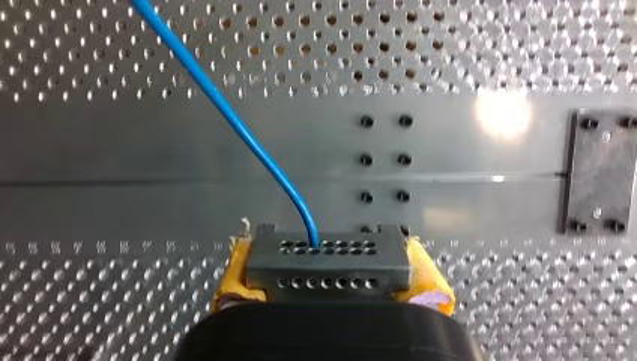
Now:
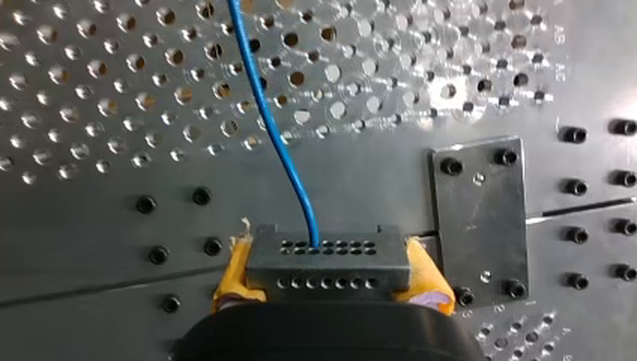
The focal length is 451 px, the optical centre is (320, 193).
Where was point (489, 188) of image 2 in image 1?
[613, 144]
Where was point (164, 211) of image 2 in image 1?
[372, 126]
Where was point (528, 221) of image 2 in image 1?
[636, 176]
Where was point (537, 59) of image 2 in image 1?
out of view
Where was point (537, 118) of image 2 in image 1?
out of view
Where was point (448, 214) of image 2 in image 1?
[579, 160]
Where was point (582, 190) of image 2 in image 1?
out of view
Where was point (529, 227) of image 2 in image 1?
[636, 181]
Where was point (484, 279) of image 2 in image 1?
[596, 216]
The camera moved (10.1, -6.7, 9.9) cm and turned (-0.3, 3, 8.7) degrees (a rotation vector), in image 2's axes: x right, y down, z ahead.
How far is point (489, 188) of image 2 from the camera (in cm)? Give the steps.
Same point in image 1: (613, 144)
Lens distortion: small
Without the rotation = (613, 144) rotated by (0.3, -3, -8.7) degrees = (570, 102)
Parallax in y = 102 - 188 = -86 px
Pixels from centre = 102 - 193 = -91 px
Depth = (focal length · move down - pixels from centre · move ahead) / parallax = (451 · (-6.7) - (-91) · 9.9) / (-86) = (-3021.7 - (-900.9)) / (-86) = -2120.8 / (-86) = 24.7 cm
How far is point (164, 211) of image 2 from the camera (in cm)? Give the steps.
Same point in image 1: (372, 126)
Lens distortion: small
Without the rotation = (372, 126) rotated by (0.3, -3, -8.7) degrees = (337, 119)
Parallax in x = 337 - 164 = 173 px
Pixels from centre = 337 - 320 = 17 px
Depth = (focal length · move right - pixels from centre · move ahead) / parallax = (451 · 10.1 - 17 · 9.9) / 173 = (4555.1 - 168.3) / 173 = 4386.8 / 173 = 25.4 cm
